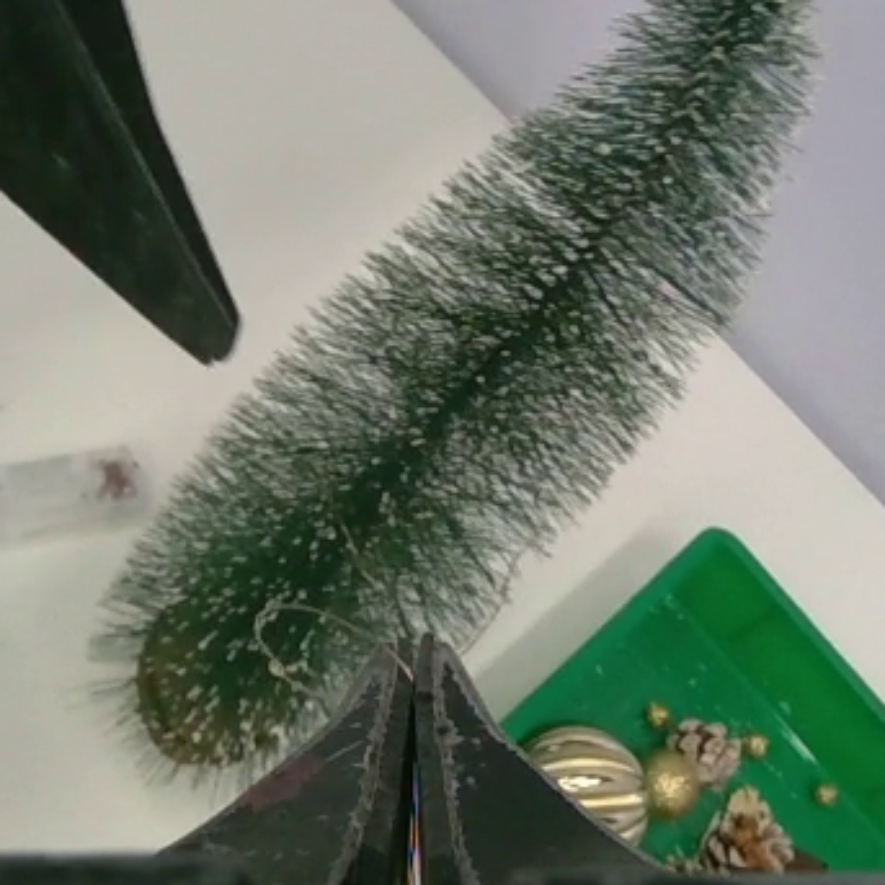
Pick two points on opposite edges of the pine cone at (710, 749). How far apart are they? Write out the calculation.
True span ≈ 4.0 cm
Opposite edges: (684, 719), (733, 776)
Span in pixels = √((733 - 684)² + (776 - 719)²) = 75 px
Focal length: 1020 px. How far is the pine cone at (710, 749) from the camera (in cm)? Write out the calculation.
Distance = focal length × true span / span in pixels = 1020 × 4.0 / 75 = 54.4 cm
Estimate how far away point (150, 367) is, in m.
0.556
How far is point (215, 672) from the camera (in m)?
0.365
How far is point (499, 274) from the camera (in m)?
0.293
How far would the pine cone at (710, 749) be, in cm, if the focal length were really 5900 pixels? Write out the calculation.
Distance = focal length × true span / span in pixels = 5900 × 4.0 / 75 = 314.7 cm
